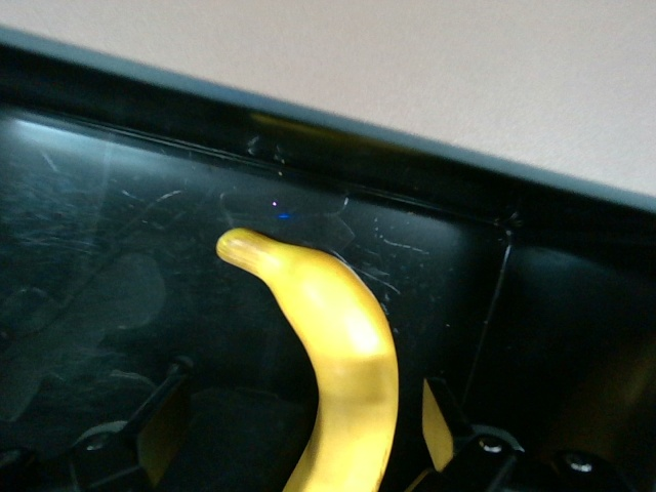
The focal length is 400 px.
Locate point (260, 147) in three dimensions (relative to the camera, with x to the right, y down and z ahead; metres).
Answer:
(-0.028, -0.042, 0.160)

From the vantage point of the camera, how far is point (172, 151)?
0.181 meters

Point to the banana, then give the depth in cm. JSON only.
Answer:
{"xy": [338, 350], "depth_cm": 16.3}

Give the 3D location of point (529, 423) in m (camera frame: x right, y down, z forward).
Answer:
(0.088, 0.077, 0.174)

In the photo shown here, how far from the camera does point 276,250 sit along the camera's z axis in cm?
17.2

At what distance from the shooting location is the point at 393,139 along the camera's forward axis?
0.092 metres

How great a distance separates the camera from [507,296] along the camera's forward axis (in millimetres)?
199

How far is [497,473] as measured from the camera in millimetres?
94

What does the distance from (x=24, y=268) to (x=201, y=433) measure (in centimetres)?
11.6

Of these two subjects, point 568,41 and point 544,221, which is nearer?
point 544,221

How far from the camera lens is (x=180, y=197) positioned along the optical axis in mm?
185

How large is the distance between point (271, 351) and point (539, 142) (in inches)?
6.58

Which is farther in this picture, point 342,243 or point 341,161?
point 342,243

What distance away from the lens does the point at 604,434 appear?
0.467 ft

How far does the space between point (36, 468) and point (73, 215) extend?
11.8 cm

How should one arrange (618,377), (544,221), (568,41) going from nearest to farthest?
(618,377)
(544,221)
(568,41)

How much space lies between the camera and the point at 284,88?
181 mm

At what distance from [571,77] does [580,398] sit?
0.147m
